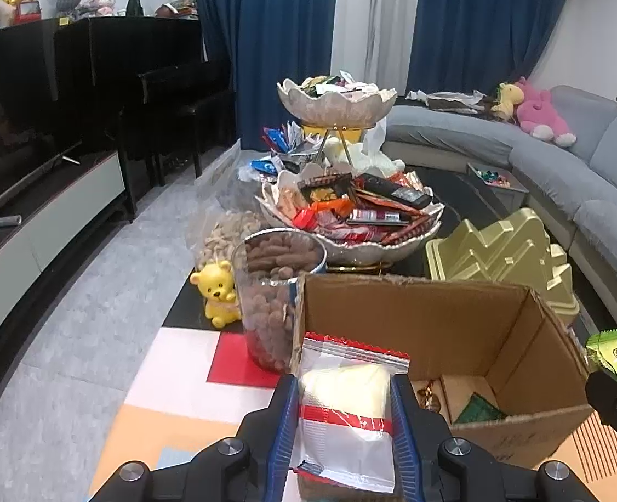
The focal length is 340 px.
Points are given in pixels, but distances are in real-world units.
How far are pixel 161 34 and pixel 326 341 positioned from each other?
2386 millimetres

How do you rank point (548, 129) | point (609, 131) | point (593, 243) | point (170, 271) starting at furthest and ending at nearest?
point (548, 129) > point (609, 131) > point (170, 271) > point (593, 243)

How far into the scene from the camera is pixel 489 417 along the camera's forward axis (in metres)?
0.291

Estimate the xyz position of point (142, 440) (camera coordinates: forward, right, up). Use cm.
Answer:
(29.7, -19.1, -19.9)

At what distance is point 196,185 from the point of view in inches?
16.79

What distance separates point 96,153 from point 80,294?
0.705m

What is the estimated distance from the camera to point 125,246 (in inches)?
55.53

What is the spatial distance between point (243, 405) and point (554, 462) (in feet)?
1.117

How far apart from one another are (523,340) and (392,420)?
10.84 inches

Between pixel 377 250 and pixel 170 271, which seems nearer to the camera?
pixel 377 250

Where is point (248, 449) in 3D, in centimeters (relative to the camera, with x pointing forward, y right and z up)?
(7.3, -1.6, -4.9)

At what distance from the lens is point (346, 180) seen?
22.02 inches

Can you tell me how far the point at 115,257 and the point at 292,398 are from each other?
151.4cm

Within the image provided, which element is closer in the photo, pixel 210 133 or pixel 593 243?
pixel 593 243

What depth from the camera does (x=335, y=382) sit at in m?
0.112

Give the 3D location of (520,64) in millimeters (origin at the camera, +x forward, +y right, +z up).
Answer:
(1973, 1586, 1554)

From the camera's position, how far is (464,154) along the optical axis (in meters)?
1.699

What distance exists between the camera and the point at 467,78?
2.161m

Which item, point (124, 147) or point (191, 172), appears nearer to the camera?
point (124, 147)

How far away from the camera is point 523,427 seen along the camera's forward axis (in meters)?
0.164

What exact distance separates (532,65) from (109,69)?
2.892 m

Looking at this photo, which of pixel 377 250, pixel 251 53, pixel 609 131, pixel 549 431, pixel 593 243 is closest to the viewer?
pixel 549 431

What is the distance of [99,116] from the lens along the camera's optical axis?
135.0 cm
